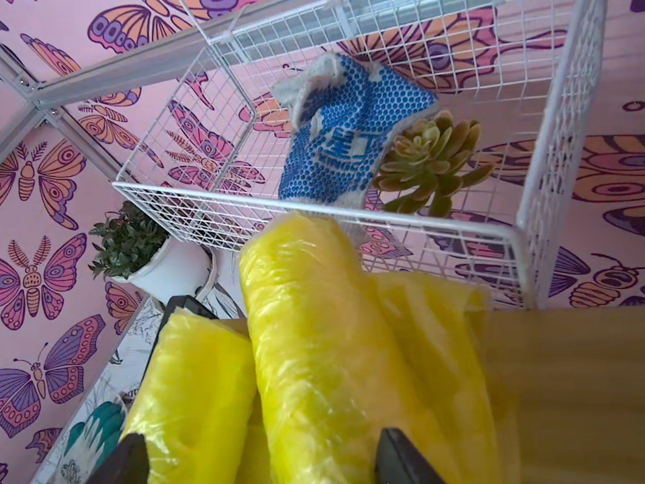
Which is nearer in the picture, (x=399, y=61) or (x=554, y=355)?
(x=554, y=355)

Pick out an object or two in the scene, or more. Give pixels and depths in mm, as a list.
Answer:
- blue-dotted glove (348, 143): 271 mm
- succulent (431, 167): 222 mm
- slanting yellow roll (321, 376): 113 mm

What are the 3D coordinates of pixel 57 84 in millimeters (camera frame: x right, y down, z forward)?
(-411, -229, 521)

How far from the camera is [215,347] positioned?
0.502ft

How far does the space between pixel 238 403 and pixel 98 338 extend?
0.794 meters

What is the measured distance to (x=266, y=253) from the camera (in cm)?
15.0

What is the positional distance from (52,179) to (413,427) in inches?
31.41

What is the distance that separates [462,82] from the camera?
1.034 feet

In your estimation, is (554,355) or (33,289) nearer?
(554,355)

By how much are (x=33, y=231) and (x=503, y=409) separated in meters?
0.800

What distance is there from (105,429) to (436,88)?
68.9cm

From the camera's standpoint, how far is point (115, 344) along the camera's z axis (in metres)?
0.816

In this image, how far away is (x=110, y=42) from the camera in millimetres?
441

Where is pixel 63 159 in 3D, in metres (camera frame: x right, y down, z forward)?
(-0.518, -0.154, 0.674)

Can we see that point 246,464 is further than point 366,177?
No

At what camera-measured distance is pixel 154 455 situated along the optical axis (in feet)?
0.423

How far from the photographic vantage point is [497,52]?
0.940 feet

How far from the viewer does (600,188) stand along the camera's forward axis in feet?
1.138
